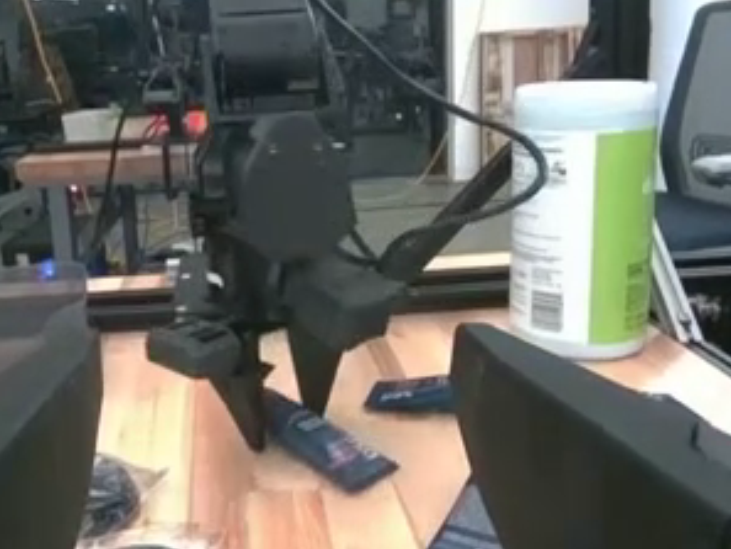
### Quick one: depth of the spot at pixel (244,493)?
The camera is 48.3 cm from the spot at pixel (244,493).

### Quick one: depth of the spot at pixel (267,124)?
The camera is 41.8 cm from the spot at pixel (267,124).

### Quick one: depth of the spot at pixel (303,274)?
The camera is 48.3 cm from the spot at pixel (303,274).

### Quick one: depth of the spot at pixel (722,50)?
The camera is 236.2 cm from the spot at pixel (722,50).

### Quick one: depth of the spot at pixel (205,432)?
The camera is 55.7 cm from the spot at pixel (205,432).

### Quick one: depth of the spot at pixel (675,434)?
The camera is 8.0 cm from the spot at pixel (675,434).

